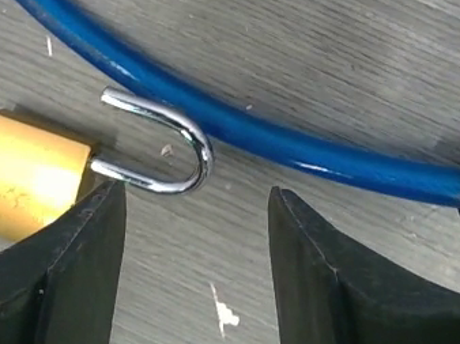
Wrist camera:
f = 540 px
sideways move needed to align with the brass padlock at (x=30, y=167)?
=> left: 5.7 cm
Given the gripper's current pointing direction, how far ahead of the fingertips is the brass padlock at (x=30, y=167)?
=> about 2.7 cm
